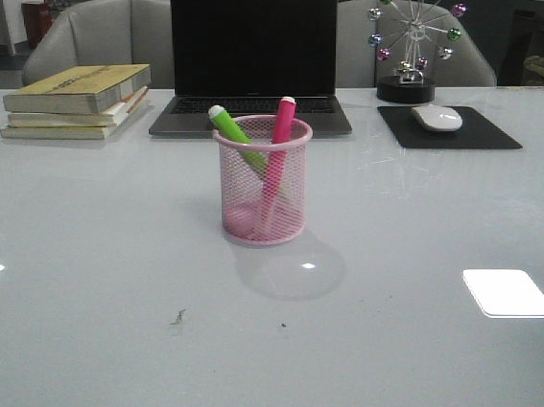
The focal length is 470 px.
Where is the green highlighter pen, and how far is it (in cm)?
(216, 114), 42.0 cm
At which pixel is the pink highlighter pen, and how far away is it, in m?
(284, 124), 0.444 m
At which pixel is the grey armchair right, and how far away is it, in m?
(376, 34), 1.142 m
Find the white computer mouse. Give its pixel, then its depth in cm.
(435, 117), 70.2 cm
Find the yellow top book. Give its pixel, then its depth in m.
(80, 92), 0.693 m
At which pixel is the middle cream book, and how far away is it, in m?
(110, 117), 0.697 m
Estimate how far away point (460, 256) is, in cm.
41.7
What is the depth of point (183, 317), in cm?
35.1
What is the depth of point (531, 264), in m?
0.403
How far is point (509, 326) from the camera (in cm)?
33.7
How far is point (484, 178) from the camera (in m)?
0.571
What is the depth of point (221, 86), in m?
0.880
